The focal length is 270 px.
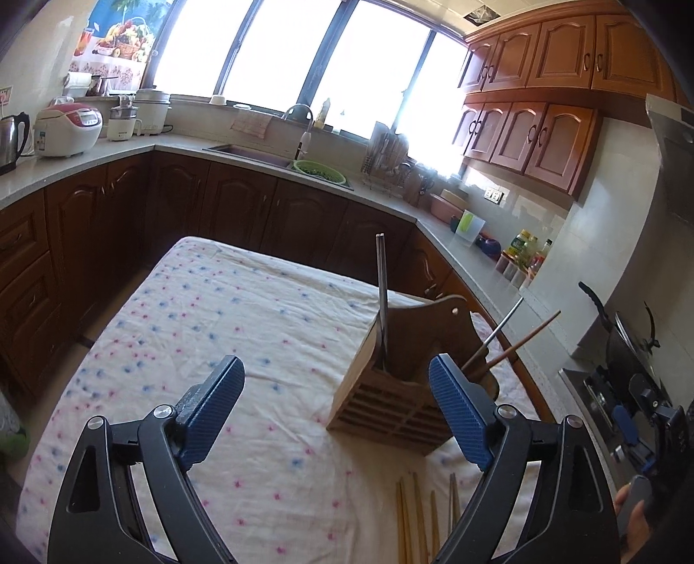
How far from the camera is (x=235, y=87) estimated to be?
1466 mm

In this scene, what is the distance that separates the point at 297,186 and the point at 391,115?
107.1cm

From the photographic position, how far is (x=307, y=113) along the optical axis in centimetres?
149.1

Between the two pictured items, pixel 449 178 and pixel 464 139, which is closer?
pixel 464 139

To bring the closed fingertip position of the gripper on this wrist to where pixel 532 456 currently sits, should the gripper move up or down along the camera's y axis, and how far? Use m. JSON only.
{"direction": "down", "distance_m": 0.019}

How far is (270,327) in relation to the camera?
0.389m

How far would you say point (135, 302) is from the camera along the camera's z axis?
317 mm

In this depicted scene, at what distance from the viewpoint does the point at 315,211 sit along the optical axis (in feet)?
4.160

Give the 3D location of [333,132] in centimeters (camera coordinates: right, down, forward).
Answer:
(-0.2, -99.2, 155.3)

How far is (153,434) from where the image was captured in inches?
2.18

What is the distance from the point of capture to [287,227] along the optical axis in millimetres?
1302

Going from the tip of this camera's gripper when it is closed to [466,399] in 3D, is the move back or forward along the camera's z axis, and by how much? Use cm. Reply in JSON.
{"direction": "back", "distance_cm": 5.2}

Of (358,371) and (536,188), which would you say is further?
(536,188)

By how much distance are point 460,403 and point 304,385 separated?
10.66 inches

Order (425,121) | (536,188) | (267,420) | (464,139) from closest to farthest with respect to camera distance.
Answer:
(267,420)
(536,188)
(464,139)
(425,121)

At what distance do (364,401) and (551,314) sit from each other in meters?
0.889

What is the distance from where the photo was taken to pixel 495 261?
1231mm

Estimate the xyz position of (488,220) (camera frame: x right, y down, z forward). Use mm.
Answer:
(996, -415, 1492)

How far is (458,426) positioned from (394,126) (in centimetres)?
203.3

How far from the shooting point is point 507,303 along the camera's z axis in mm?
732

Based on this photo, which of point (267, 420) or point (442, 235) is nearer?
point (267, 420)

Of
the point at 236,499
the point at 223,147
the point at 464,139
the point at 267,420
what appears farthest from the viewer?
the point at 464,139

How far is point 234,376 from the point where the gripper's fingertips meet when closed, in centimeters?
5.0

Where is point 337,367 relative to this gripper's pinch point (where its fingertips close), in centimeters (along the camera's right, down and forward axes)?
(0.5, 8.3, 24.1)

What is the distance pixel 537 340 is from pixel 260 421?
72.7cm

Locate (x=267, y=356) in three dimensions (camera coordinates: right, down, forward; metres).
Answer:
(-0.088, 0.095, 0.340)

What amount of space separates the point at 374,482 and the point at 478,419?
241 mm
